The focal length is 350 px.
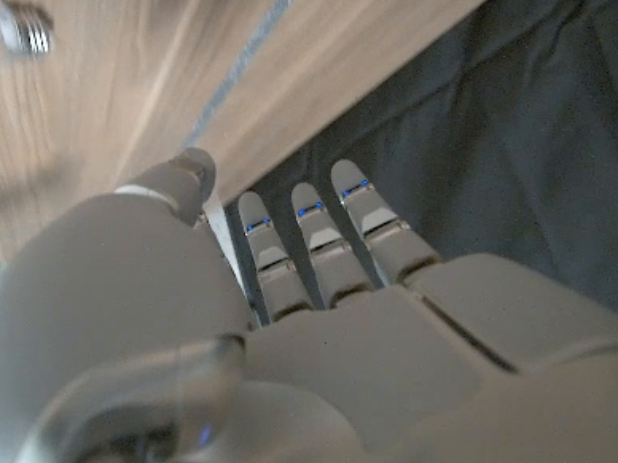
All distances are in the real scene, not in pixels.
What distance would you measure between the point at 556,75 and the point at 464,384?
418 millimetres

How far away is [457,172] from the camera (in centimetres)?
47.0

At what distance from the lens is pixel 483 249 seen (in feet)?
1.55

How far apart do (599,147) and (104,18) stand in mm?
433

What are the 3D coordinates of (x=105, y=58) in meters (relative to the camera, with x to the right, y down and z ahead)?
(-0.156, -0.123, 0.245)

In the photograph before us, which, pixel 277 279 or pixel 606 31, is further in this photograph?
pixel 606 31

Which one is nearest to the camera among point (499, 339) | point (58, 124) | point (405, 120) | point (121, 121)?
point (499, 339)

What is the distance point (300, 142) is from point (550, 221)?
350 mm

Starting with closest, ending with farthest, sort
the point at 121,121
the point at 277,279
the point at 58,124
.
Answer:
the point at 277,279 < the point at 58,124 < the point at 121,121

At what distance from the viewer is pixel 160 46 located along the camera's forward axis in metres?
0.26

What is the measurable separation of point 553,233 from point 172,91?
16.05 inches

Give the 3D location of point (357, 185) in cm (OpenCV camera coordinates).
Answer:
(1.7, -1.7, 14.7)

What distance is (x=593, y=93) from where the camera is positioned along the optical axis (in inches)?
14.96

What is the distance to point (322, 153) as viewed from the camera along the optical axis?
59.9 cm

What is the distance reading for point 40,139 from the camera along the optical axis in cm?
29.7

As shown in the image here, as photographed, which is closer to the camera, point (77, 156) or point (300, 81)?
point (77, 156)

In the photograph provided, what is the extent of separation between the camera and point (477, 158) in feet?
1.49

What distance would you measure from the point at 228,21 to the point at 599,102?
337 millimetres

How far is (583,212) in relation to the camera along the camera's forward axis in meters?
0.40

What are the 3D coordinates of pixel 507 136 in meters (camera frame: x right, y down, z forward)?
(0.202, -0.094, 0.429)

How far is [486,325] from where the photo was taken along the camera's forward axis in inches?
2.86

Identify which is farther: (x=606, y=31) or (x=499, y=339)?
(x=606, y=31)

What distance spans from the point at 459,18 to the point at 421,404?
0.46m
